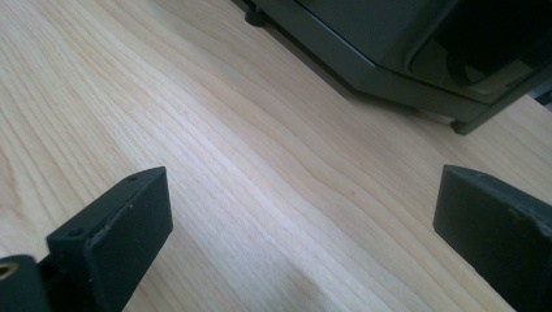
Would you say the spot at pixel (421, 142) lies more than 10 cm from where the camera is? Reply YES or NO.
YES
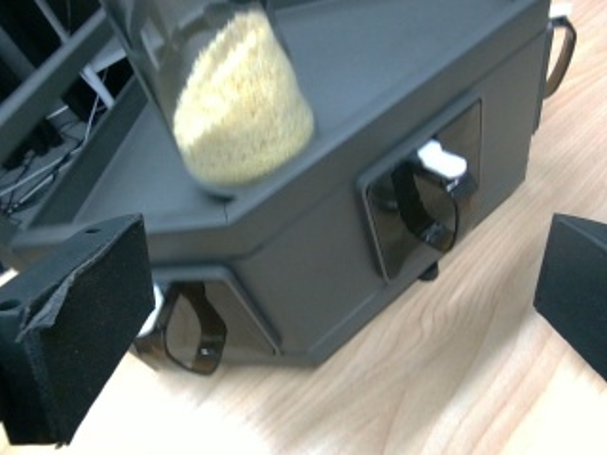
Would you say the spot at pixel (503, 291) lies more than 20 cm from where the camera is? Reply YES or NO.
YES
